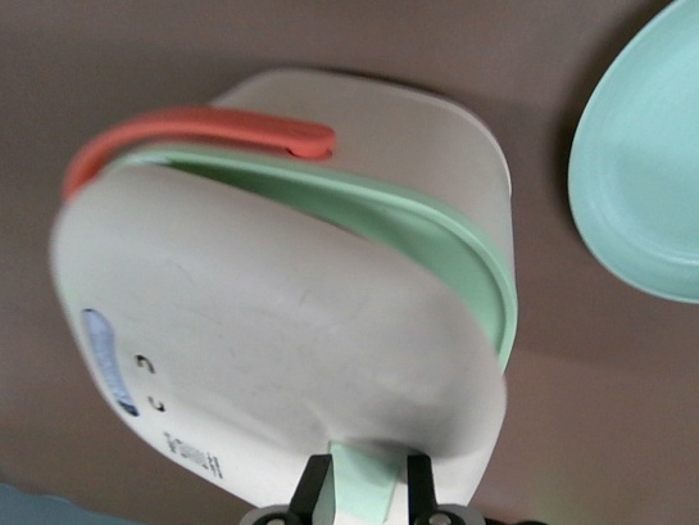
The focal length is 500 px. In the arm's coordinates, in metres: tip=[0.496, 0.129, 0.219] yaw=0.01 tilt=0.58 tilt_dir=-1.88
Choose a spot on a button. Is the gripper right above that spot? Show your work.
Button: pixel (368, 475)
Where the gripper would land: (375, 462)
Offset right in the picture ≈ -0.002 m
Offset up in the picture ≈ -0.007 m
Picture right, in the arm's axes = (cos(yaw), sin(yaw)) = (cos(0.01), sin(0.01)) = (1.000, 0.010)
Picture up, in the arm's axes = (-sin(yaw), cos(yaw)) = (-0.010, 1.000)
Move = offset right * picture right + offset up * picture up = -0.002 * (1.000, 0.010) + (-0.007) * (-0.010, 1.000) = (-0.002, -0.007) m
New position = tip + move = (0.496, 0.129) + (-0.002, -0.007) = (0.494, 0.122) m
Distance to move = sqrt((-0.002)^2 + (-0.007)^2) = 0.007 m
Lined up (within 0.02 m)? 0.007 < 0.02, so yes
